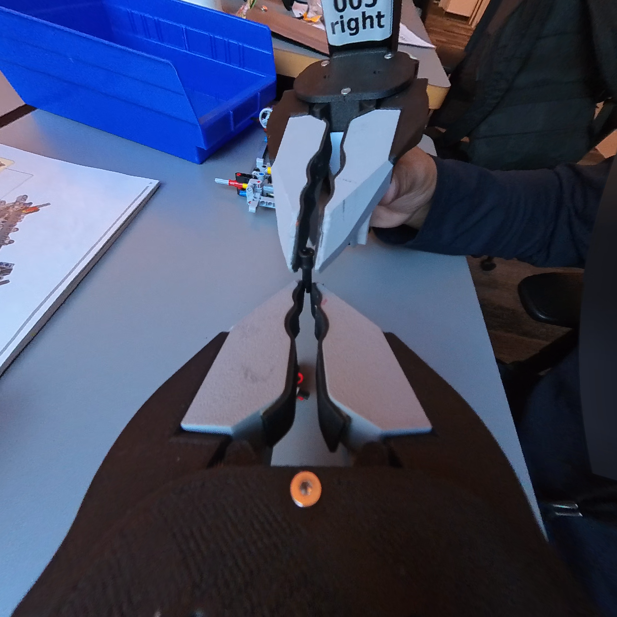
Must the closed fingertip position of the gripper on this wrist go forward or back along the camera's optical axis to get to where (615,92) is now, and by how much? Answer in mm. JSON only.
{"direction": "forward", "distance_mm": 557}

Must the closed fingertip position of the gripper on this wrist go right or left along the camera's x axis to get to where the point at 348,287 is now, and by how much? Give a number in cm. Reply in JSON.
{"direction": "right", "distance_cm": 4.0}

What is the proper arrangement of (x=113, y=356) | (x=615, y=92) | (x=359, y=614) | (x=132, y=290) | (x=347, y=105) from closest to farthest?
1. (x=359, y=614)
2. (x=347, y=105)
3. (x=113, y=356)
4. (x=132, y=290)
5. (x=615, y=92)

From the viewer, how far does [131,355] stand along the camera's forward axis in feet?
0.62

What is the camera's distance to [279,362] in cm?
8.3

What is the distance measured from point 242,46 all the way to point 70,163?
0.29 metres

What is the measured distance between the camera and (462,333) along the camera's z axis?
242 mm

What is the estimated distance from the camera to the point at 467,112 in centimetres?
84.6

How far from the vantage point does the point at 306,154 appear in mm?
137

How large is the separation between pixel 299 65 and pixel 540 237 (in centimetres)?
44.3

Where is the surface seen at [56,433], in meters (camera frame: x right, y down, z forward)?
(-0.154, 0.076, 0.158)

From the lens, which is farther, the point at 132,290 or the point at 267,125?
the point at 132,290

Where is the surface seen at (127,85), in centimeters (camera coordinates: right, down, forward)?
(-19.2, -23.6, 27.4)

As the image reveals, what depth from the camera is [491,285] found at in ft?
4.23

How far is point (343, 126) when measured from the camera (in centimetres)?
16.4

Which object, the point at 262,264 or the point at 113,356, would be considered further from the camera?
the point at 262,264

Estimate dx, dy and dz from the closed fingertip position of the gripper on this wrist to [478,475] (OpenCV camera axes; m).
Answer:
(0.037, 0.051, -0.097)

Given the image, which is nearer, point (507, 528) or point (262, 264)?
point (507, 528)

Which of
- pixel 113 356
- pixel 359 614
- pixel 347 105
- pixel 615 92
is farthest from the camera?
pixel 615 92

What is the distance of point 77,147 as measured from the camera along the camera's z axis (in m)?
0.32

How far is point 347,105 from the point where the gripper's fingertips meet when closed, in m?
0.11

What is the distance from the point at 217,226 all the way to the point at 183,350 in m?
0.14

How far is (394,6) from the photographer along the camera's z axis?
146 mm

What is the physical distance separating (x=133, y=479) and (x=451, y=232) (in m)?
0.30

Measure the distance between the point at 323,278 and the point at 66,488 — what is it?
228mm

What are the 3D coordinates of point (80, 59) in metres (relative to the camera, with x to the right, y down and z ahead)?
(-0.238, -0.259, 0.270)

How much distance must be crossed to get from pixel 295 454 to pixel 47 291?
225mm
